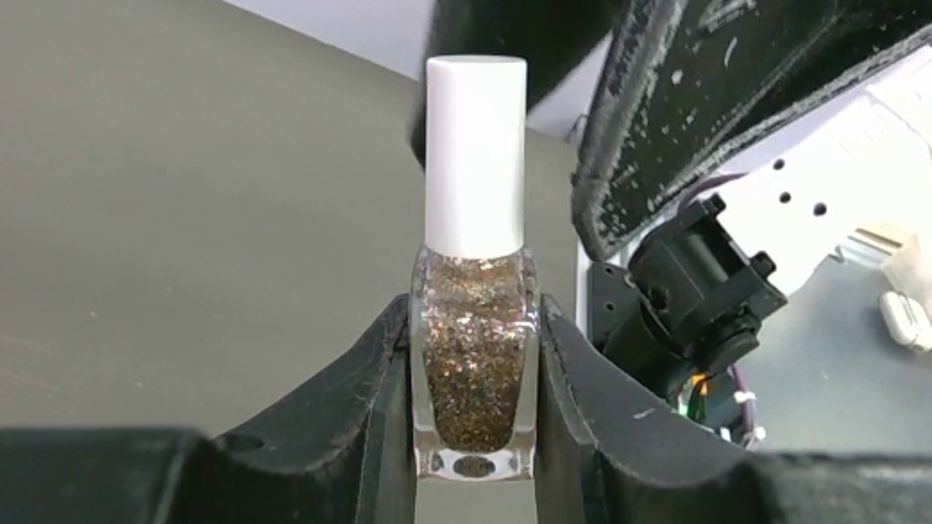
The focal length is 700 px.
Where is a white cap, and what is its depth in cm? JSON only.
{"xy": [474, 93], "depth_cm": 10.1}
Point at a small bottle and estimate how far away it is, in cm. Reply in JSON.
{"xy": [474, 319], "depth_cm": 10.7}
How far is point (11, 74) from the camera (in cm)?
49.1
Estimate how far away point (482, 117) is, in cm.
10.2
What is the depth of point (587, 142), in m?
0.10
